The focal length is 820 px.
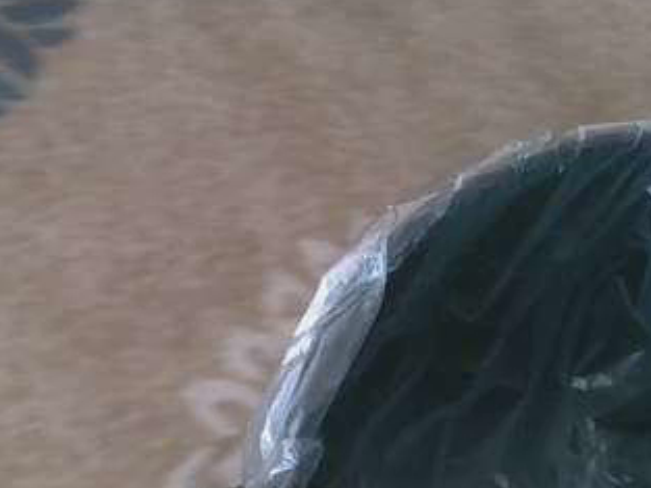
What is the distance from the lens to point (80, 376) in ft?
1.631

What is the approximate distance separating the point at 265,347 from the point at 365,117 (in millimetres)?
211

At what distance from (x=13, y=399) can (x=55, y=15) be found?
30.7 cm

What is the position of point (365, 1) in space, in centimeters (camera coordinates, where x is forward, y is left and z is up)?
(70.8, -3.1, 20.1)

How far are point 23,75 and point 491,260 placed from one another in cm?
46.6

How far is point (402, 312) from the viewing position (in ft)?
0.747

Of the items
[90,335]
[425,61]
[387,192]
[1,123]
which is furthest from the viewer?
[425,61]

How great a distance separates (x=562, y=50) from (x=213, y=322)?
39.8cm

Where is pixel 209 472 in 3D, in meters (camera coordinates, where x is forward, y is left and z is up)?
(0.489, 0.071, -0.141)

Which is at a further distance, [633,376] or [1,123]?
[1,123]

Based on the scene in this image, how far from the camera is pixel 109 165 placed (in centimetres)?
57.4

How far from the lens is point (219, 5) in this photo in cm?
66.8

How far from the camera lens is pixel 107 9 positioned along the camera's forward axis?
2.096 feet

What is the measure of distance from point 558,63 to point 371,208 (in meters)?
0.233

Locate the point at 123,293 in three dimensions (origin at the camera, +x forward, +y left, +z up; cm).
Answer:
(53.1, 13.3, -3.3)

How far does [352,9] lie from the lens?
69.9 centimetres

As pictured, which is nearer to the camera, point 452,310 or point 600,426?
point 452,310

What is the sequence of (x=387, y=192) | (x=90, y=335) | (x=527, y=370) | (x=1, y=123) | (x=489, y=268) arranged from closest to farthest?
(x=489, y=268), (x=527, y=370), (x=90, y=335), (x=1, y=123), (x=387, y=192)

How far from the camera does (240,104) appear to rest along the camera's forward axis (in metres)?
0.627

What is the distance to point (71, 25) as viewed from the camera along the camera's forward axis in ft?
2.045

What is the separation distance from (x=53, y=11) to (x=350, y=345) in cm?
53.1

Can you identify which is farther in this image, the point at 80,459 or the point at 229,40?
the point at 229,40

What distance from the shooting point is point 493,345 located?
250 millimetres
